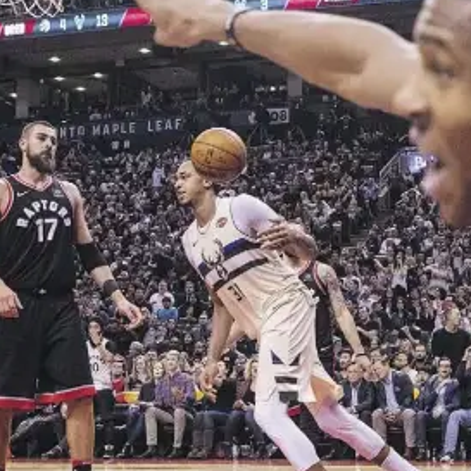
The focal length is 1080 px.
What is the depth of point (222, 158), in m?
4.980
